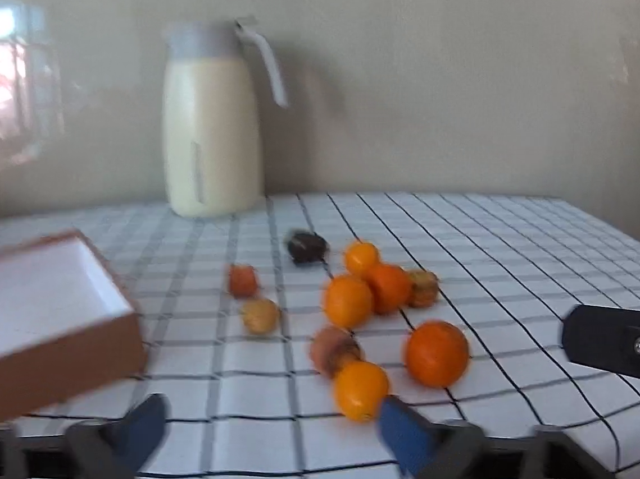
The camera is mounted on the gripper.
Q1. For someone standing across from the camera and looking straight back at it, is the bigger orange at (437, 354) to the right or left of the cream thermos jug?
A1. left

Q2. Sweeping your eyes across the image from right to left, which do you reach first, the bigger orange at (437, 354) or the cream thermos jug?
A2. the bigger orange

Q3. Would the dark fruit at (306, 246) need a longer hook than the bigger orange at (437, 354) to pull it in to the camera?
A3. yes

